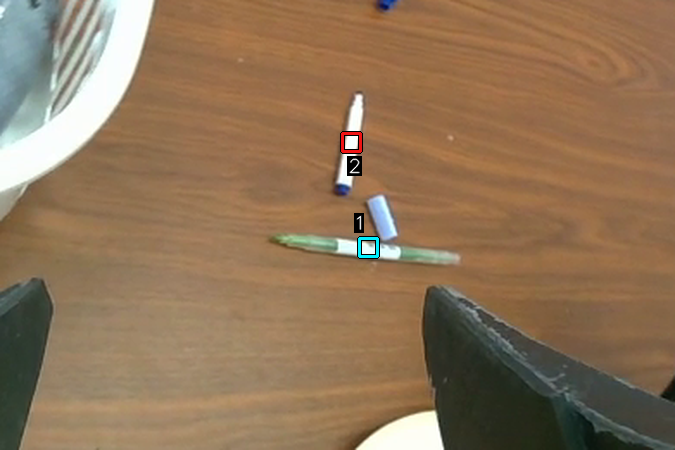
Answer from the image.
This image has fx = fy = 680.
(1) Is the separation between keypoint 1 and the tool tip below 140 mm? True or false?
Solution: False
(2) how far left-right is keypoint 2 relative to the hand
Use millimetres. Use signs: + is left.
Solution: -67
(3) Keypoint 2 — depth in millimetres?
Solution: 476
